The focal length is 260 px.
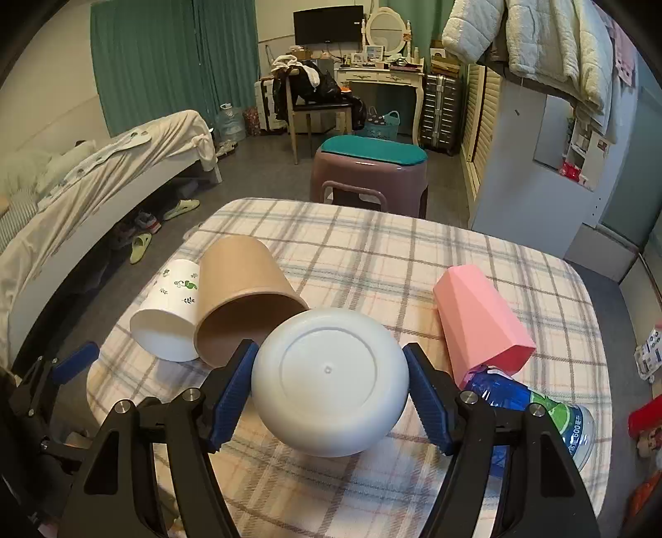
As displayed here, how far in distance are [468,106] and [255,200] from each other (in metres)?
2.147

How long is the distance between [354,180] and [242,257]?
0.526 metres

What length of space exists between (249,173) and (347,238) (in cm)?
169.0

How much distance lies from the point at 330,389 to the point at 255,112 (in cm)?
302.7

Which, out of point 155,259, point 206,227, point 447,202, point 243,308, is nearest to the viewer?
point 243,308

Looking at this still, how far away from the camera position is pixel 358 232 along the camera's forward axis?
0.315 m

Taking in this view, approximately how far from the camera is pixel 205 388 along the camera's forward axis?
7.7 cm

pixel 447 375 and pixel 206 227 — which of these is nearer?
pixel 447 375

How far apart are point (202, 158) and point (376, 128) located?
3.914ft

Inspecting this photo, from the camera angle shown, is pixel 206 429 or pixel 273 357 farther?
pixel 273 357

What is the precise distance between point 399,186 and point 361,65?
6.377 feet

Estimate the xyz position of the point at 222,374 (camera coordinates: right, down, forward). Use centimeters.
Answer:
(-4.1, 3.6, 8.6)

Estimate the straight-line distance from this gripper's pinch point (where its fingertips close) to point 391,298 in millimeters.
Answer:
130

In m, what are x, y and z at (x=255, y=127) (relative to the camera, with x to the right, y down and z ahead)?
(-0.842, -1.676, 2.404)

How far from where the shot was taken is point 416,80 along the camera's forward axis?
1.494 m

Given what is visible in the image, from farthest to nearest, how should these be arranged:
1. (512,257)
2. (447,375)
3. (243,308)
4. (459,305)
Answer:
(512,257) > (243,308) > (459,305) > (447,375)

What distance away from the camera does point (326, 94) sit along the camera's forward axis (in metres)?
1.357

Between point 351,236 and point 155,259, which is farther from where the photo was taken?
point 155,259

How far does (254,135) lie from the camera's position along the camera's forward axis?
2460 mm

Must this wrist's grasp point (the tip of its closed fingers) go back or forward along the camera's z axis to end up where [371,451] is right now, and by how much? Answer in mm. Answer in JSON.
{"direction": "forward", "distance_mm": 22}

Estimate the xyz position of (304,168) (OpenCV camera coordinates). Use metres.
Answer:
(-0.189, -0.778, 1.689)

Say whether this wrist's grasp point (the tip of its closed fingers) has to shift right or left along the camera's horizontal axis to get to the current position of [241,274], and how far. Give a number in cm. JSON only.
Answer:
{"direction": "left", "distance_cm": 6.1}

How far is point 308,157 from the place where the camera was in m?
1.828

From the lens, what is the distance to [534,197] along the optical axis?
0.840 meters

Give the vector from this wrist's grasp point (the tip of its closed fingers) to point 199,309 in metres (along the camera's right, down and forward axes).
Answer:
(-0.091, -0.015, 0.028)

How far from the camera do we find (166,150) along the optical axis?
3.603ft

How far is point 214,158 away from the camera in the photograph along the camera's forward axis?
1.436 meters
